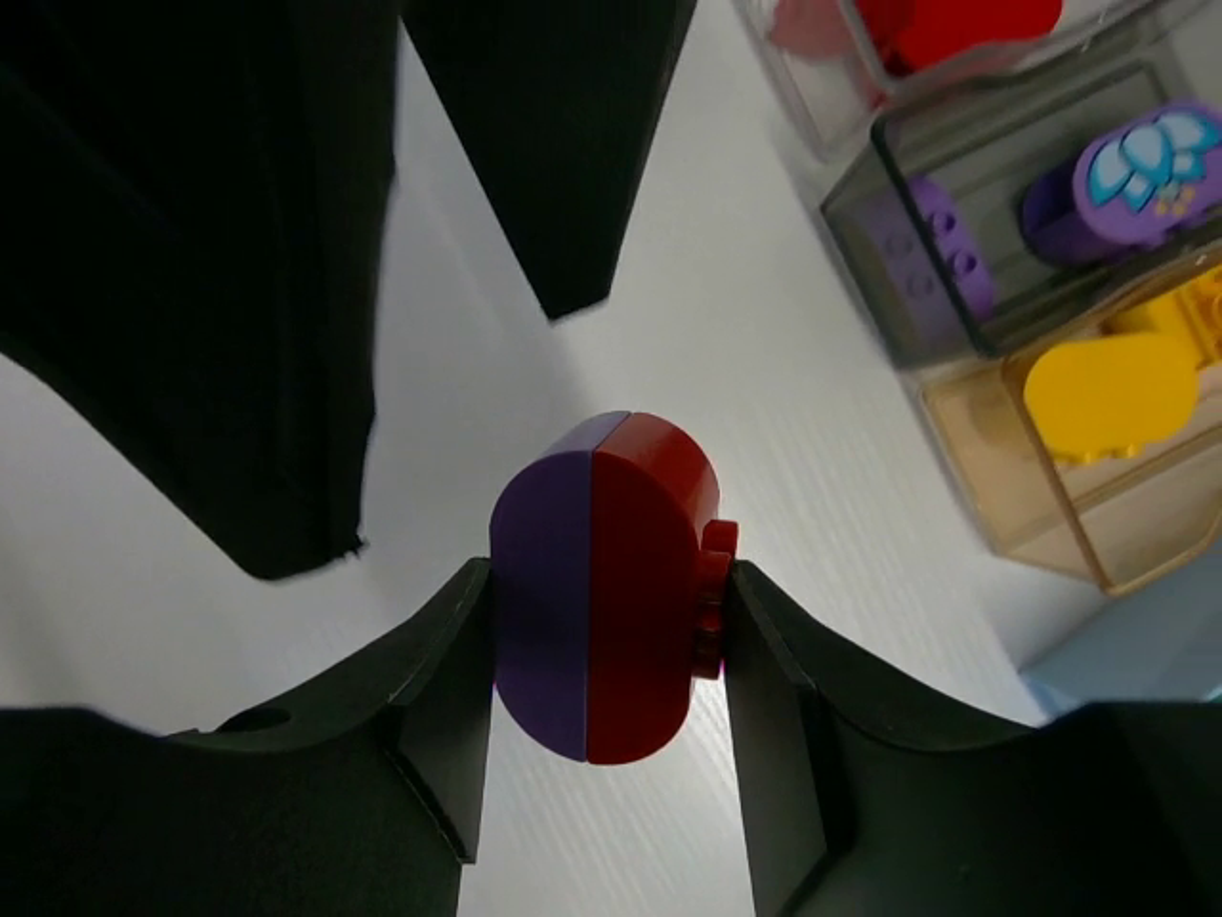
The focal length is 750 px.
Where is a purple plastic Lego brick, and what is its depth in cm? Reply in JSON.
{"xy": [541, 516], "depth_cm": 13.0}
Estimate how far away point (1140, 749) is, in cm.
3.5
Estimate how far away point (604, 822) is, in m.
0.277
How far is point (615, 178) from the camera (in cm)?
13.3
